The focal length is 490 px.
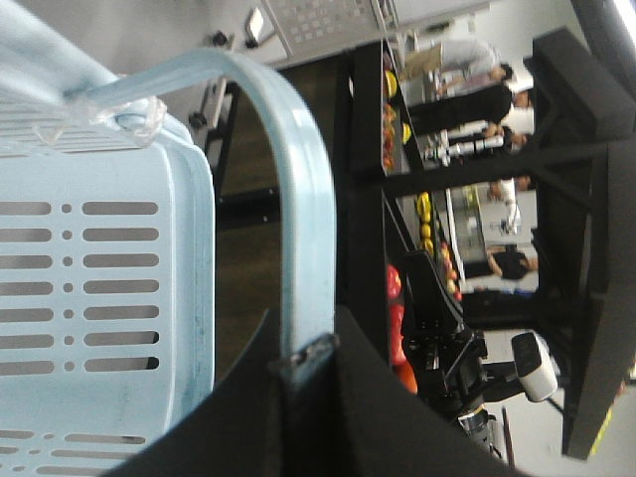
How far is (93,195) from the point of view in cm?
30.1

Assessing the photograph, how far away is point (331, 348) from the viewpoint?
9.5 centimetres

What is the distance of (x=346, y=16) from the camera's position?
172.7cm

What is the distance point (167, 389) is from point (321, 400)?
24.3 centimetres

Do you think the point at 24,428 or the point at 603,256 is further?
the point at 603,256

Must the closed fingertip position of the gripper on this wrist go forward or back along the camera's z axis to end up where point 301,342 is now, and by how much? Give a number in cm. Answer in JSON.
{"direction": "back", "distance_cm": 2.8}

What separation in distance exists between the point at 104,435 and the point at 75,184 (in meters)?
0.153

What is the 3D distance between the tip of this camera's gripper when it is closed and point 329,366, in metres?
0.026

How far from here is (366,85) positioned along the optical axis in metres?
1.743

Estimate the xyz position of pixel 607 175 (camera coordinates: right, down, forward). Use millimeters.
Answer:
(749, -105, 1229)

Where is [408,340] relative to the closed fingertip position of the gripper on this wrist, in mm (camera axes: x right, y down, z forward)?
(99, 89, 355)

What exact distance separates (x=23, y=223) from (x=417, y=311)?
0.323 meters

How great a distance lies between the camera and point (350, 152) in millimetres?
1632

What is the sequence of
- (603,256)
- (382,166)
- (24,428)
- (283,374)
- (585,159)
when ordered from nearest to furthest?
1. (283,374)
2. (24,428)
3. (603,256)
4. (585,159)
5. (382,166)

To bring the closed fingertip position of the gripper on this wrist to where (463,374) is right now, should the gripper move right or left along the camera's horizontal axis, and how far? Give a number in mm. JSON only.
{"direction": "right", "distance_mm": 136}

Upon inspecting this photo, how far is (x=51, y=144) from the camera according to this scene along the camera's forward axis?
264mm

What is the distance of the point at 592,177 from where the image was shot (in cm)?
124.9

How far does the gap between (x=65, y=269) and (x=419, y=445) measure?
0.289 meters

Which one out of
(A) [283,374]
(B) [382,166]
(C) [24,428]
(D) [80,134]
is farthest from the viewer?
(B) [382,166]

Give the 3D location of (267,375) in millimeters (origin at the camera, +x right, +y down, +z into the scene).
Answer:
(-7, 27, 85)

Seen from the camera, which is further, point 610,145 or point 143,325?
point 610,145

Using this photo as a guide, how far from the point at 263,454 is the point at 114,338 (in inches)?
10.70

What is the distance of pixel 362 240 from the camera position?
1.362 meters

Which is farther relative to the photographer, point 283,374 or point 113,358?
point 113,358

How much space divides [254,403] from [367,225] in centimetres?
131.8

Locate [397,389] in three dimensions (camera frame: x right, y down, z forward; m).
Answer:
(0.015, 0.028, 0.081)

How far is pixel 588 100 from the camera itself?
126.9 cm
